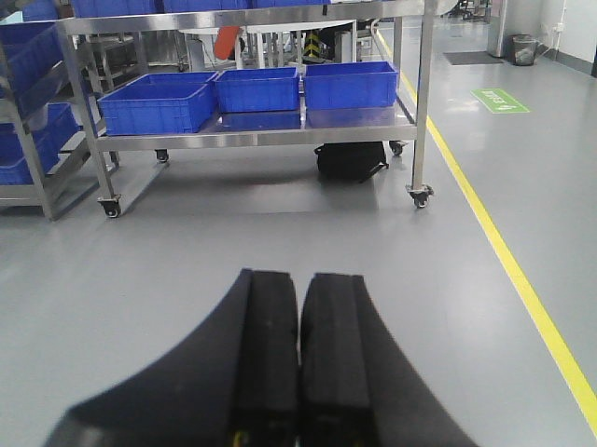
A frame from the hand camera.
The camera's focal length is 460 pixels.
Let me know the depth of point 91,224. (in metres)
Around 2.144 m.
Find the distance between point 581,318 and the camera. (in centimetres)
Around 140.7 cm.
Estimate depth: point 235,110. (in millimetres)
Around 2368 mm.
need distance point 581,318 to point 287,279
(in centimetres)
Around 160.0 cm.
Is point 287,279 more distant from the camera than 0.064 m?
Yep.
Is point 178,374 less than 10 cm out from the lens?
Yep.
